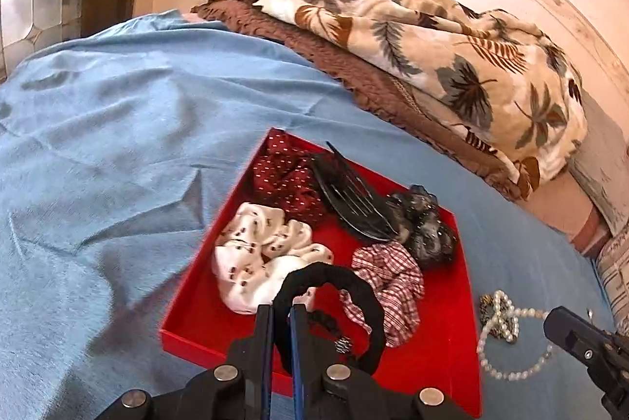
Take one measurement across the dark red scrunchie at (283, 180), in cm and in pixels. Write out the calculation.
Physical span ≈ 6.2 cm
Opposite edges: (257, 158), (318, 194)
Apparent span = sqrt((318 - 257)^2 + (194 - 158)^2) = 71 px
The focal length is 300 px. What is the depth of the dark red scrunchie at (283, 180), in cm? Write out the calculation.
Distance = focal length * physical span / apparent span = 300 * 6.2 / 71 = 26.2 cm
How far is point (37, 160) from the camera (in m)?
0.215
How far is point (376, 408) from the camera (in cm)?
6.3
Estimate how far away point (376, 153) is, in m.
0.407
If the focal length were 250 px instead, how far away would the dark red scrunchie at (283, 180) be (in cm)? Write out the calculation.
Distance = focal length * physical span / apparent span = 250 * 6.2 / 71 = 21.8 cm
